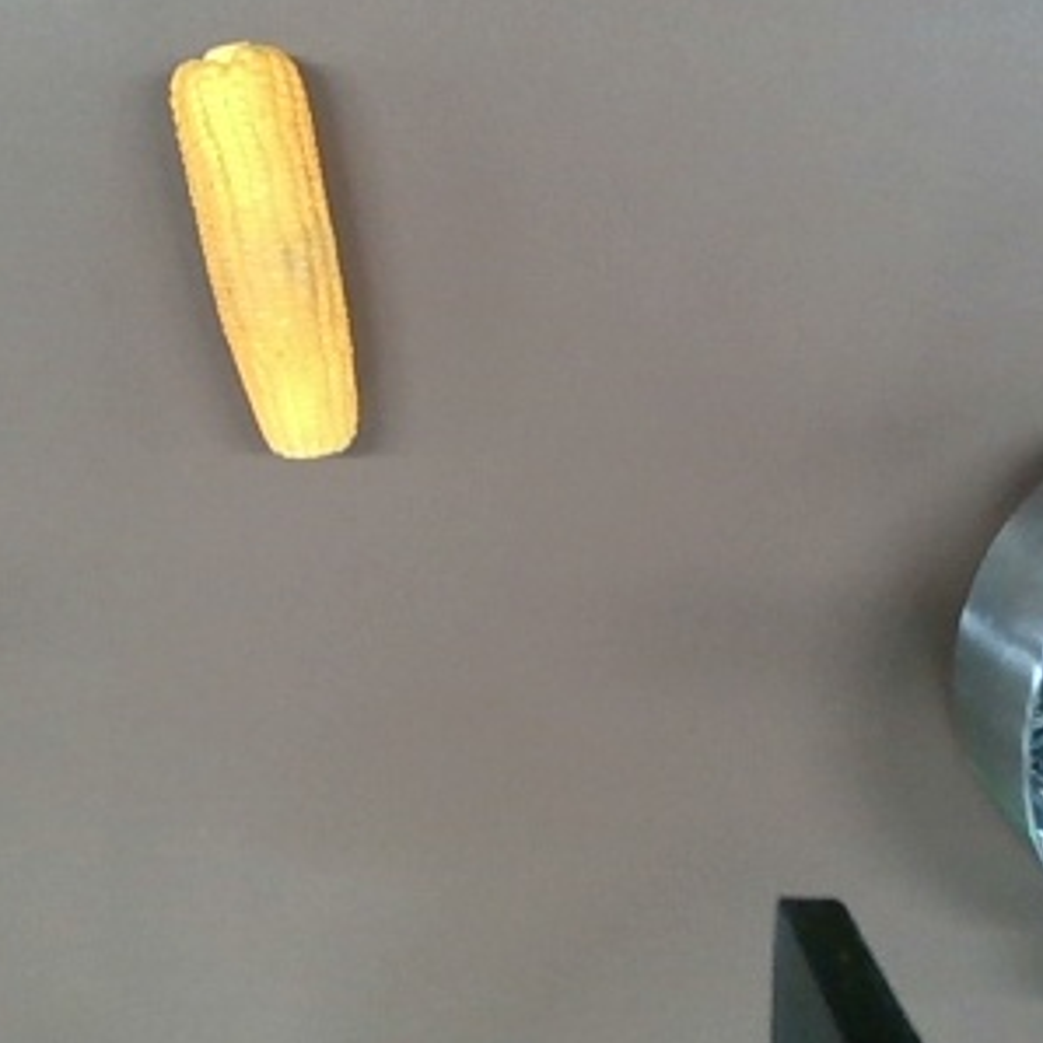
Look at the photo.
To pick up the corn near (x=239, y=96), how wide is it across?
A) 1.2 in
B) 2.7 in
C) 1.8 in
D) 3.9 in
C
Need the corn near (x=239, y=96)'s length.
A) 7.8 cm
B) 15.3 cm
B
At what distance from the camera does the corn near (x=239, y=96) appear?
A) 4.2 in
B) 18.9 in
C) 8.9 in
B
